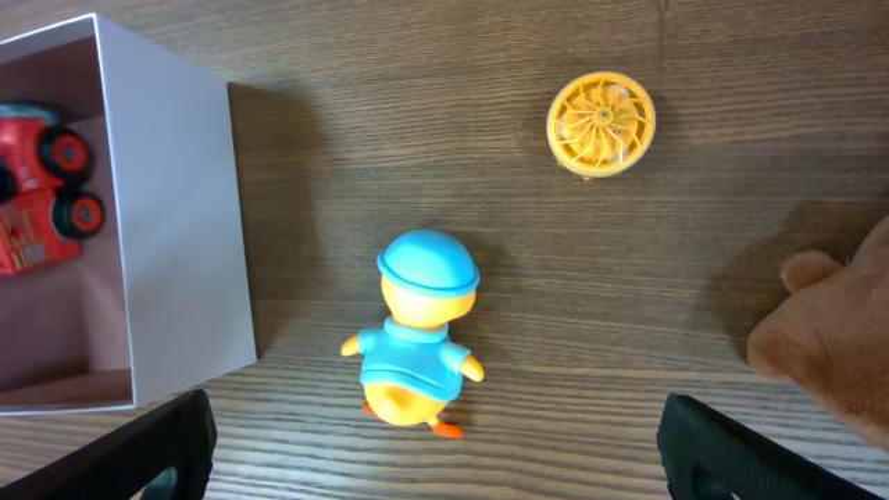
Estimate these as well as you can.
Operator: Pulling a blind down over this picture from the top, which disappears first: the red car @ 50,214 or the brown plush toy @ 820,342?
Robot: the red car
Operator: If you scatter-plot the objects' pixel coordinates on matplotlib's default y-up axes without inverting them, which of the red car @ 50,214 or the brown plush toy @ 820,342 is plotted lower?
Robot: the red car
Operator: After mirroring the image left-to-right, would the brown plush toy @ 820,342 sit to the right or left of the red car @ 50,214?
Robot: left
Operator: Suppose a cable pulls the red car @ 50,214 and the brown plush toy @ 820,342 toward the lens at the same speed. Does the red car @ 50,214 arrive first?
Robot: no
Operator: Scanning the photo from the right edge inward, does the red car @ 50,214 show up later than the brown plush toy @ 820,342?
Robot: yes
